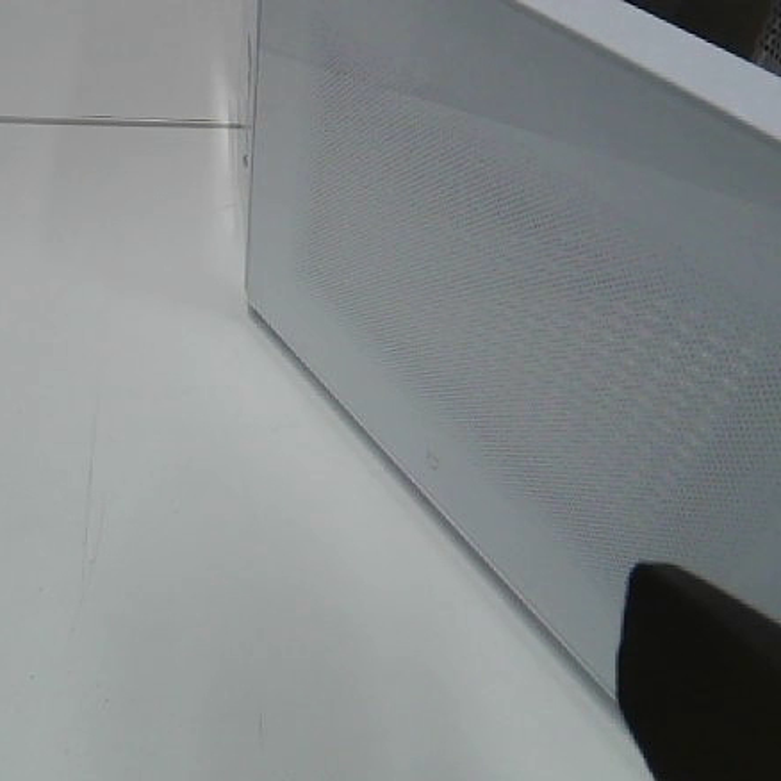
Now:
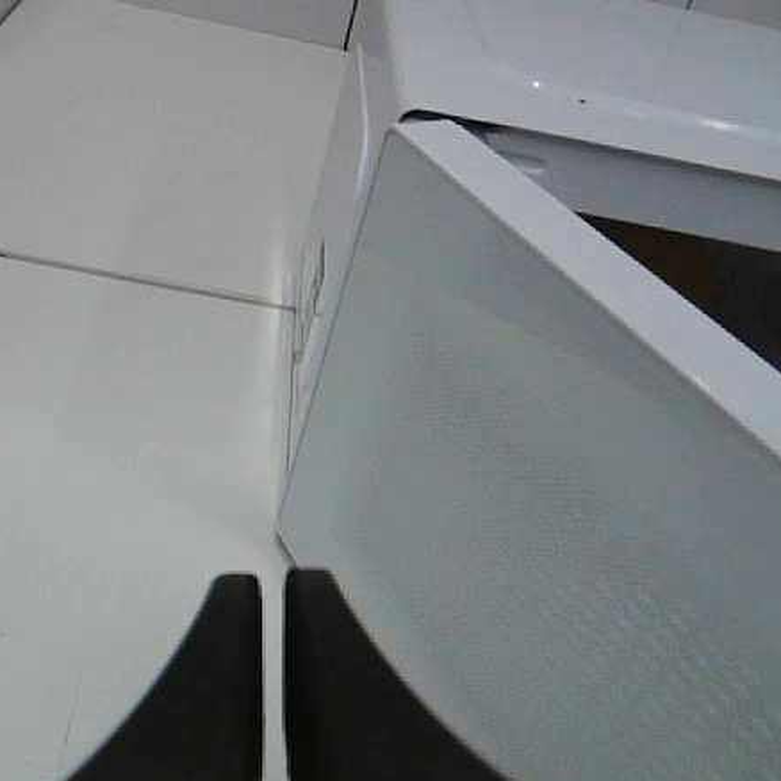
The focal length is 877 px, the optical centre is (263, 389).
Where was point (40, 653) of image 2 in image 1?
[54, 423]
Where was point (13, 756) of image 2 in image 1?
[46, 498]
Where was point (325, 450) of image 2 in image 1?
[270, 205]
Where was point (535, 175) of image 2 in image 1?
out of view
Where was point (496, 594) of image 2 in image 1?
[417, 266]
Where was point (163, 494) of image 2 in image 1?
[141, 292]
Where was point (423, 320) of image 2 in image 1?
[321, 40]
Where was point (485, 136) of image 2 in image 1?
out of view
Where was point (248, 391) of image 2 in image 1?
[207, 200]
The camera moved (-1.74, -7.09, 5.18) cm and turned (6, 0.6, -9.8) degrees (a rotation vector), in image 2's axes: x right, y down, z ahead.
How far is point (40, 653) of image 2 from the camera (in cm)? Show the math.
Same point in image 1: (54, 423)
Lens distortion: small
Corrected for the turn = (54, 423) rotated by (-6, -0.6, 9.8) degrees = (32, 478)
Shift in y = 478 − 653 = -175 px
Pixels from centre = 478 − 389 = 89 px
Depth = (focal length × move down − pixels from centre × move ahead) ÷ shift = (877 × (-7.09) − 89 × 5.18) ÷ (-175) = (-6217.93 − 461.02) ÷ (-175) = -6678.95 ÷ (-175) = 38.2 cm
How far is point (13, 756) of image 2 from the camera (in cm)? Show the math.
Same point in image 1: (46, 498)
Lens distortion: small
Corrected for the turn = (46, 498) rotated by (-6, -0.6, 9.8) degrees = (9, 552)
Shift in y = 552 − 756 = -204 px
Pixels from centre = 552 − 389 = 163 px
Depth = (focal length × move down − pixels from centre × move ahead) ÷ shift = (877 × (-7.09) − 163 × 5.18) ÷ (-204) = (-6217.93 − 844.34) ÷ (-204) = -7062.27 ÷ (-204) = 34.6 cm
